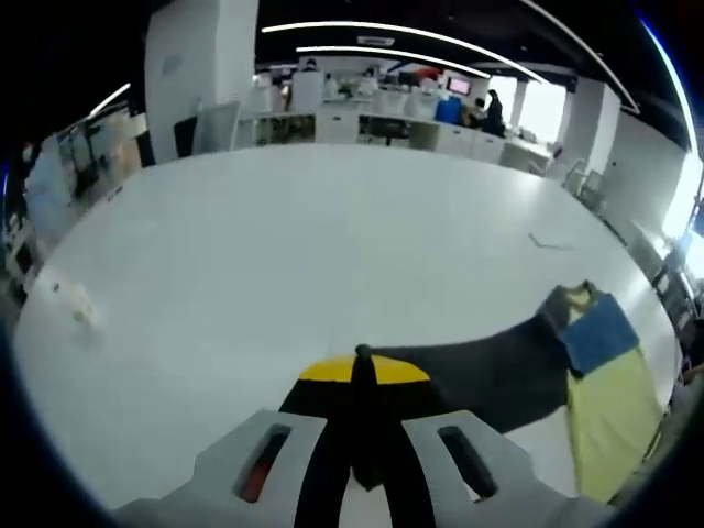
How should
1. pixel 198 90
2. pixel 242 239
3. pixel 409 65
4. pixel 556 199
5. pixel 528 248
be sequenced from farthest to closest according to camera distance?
pixel 409 65
pixel 198 90
pixel 556 199
pixel 528 248
pixel 242 239

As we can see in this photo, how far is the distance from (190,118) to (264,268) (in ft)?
7.518

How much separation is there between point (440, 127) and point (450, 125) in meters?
0.107

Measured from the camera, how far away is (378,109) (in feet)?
6.219

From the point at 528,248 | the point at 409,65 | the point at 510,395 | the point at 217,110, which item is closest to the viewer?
the point at 510,395

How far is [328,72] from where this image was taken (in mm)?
6001

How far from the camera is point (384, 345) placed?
0.241 metres

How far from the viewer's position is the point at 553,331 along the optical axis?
0.243 m

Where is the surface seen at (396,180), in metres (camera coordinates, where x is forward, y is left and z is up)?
(0.585, -0.092, 0.202)

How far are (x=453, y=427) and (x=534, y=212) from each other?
0.719 meters

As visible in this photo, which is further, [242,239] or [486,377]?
[242,239]

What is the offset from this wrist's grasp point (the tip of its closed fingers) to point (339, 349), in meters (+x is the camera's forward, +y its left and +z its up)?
(0.111, 0.021, -0.047)

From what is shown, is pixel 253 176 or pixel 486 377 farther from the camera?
pixel 253 176

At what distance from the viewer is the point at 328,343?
0.240 meters

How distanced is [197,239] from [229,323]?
219 mm

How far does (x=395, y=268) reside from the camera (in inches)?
13.21

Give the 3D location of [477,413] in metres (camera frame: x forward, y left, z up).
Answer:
(0.175, -0.118, -0.156)

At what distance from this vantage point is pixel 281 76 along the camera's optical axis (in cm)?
349.7

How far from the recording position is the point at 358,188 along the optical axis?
1.729 feet

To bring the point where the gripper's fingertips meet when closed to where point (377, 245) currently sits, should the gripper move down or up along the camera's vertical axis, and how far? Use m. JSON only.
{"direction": "up", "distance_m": 0.070}

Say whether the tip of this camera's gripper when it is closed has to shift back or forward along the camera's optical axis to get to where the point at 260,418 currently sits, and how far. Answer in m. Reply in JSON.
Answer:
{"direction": "back", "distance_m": 0.066}

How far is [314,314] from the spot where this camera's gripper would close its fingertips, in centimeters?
15.3

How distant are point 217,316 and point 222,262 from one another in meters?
0.104

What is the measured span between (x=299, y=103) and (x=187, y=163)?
147.6 centimetres

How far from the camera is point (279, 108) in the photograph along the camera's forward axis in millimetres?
1861

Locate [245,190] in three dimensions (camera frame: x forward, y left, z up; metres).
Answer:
(0.504, 0.282, 0.164)

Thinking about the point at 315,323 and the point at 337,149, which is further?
the point at 337,149
